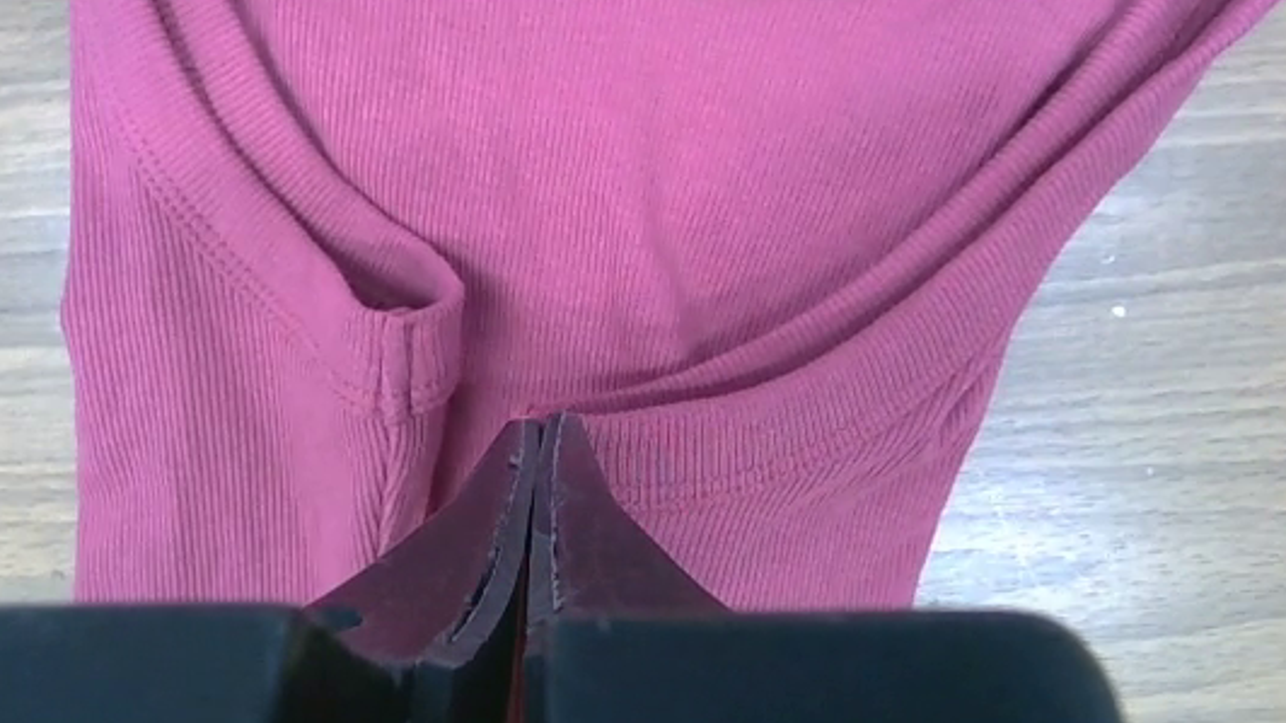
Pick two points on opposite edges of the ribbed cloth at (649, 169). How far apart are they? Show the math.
Real span ≈ 21.2 cm
Edges: (73, 169), (1127, 169)
Span in the image = 1127 − 73 = 1054 px
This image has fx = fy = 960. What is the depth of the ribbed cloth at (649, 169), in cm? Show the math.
Depth = focal length × real span / span in the image = 960 × 21.2 / 1054 = 19.3 cm
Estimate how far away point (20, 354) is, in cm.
21.0
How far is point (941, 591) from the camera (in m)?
0.20
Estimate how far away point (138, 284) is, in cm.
19.7
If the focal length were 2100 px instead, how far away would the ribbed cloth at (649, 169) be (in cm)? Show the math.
Depth = focal length × real span / span in the image = 2100 × 21.2 / 1054 = 42.2 cm
